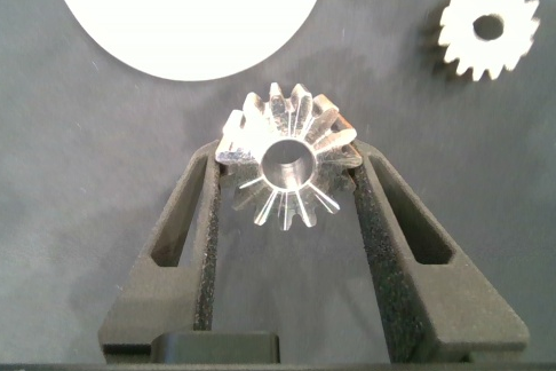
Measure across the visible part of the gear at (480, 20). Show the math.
True size ≈ 4.0 cm
Edges: (449, 5), (529, 45)
Size in pixels = √((529 - 449)² + (45 - 5)²) = 89 px
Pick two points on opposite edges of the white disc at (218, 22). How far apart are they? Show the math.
True size ≈ 11.0 cm
Edges: (79, 22), (302, 22)
Size in pixels = 302 - 79 = 223 px
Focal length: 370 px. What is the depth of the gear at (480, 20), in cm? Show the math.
Depth = focal length × true size / size in pixels = 370 × 4.0 / 89 = 16.6 cm
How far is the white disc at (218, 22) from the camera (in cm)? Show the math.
Depth = focal length × true size / size in pixels = 370 × 11.0 / 223 = 18.3 cm
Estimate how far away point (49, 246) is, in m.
0.209
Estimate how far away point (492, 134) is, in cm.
18.8
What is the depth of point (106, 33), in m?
0.183
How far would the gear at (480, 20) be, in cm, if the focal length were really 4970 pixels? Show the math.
Depth = focal length × true size / size in pixels = 4970 × 4.0 / 89 = 223.4 cm
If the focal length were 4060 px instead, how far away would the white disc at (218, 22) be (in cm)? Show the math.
Depth = focal length × true size / size in pixels = 4060 × 11.0 / 223 = 200.3 cm
